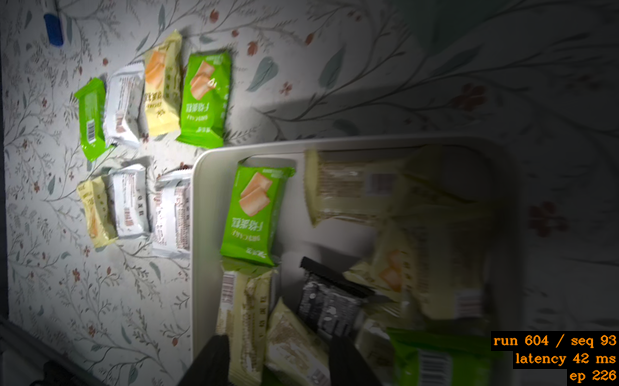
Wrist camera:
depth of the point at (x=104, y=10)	31.0 cm
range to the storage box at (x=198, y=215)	18.3 cm
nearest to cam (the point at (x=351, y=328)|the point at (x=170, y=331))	The point at (x=351, y=328)
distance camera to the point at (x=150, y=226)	28.3 cm
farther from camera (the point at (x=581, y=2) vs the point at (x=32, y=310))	The point at (x=32, y=310)
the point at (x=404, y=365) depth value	13.7 cm
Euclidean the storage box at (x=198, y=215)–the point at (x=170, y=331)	17.5 cm
